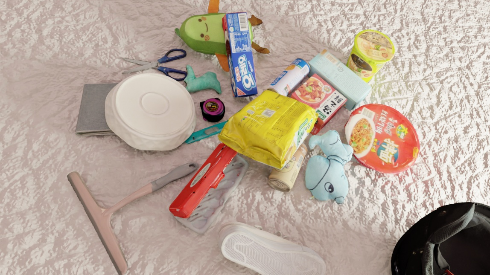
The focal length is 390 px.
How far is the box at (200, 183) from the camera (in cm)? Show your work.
Opposite edges: (238, 155), (182, 225)
True span ≈ 19.5 cm
Span in pixels = sqrt((238 - 182)^2 + (225 - 155)^2) = 90 px
Depth = focal length * true span / span in pixels = 390 * 19.5 / 90 = 84.5 cm
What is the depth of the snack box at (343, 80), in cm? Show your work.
Opposite edges: (314, 57), (362, 101)
True span ≈ 17.8 cm
Span in pixels = sqrt((362 - 314)^2 + (101 - 57)^2) = 65 px
Depth = focal length * true span / span in pixels = 390 * 17.8 / 65 = 106.8 cm
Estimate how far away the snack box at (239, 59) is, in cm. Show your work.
Opposite edges: (234, 13), (246, 96)
True span ≈ 21.1 cm
Span in pixels = sqrt((246 - 234)^2 + (96 - 13)^2) = 84 px
Depth = focal length * true span / span in pixels = 390 * 21.1 / 84 = 98.0 cm
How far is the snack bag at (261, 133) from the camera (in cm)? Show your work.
Opposite edges: (288, 97), (248, 157)
True span ≈ 16.4 cm
Span in pixels = sqrt((288 - 248)^2 + (157 - 97)^2) = 72 px
Depth = focal length * true span / span in pixels = 390 * 16.4 / 72 = 88.8 cm
